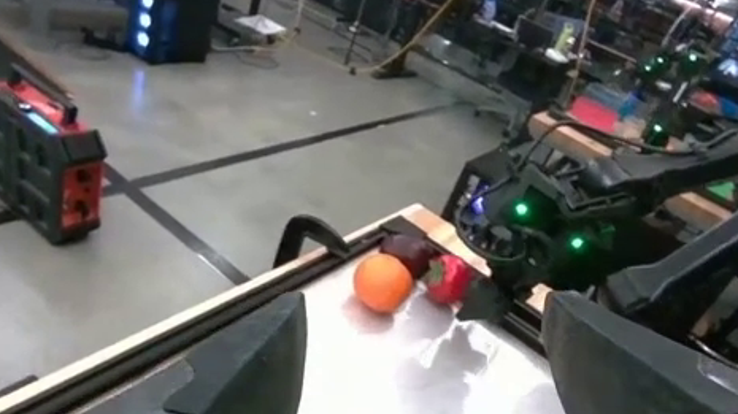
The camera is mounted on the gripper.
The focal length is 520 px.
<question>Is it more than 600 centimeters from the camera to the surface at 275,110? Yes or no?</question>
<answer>no</answer>
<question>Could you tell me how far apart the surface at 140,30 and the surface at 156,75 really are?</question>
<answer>around 33 centimeters</answer>
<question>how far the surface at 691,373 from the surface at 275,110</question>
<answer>around 344 centimeters</answer>
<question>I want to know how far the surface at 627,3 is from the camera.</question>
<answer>around 430 centimeters</answer>
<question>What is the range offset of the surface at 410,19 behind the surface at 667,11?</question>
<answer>around 74 centimeters</answer>
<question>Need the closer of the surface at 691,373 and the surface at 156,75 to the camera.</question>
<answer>the surface at 691,373</answer>
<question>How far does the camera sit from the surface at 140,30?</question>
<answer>around 329 centimeters</answer>
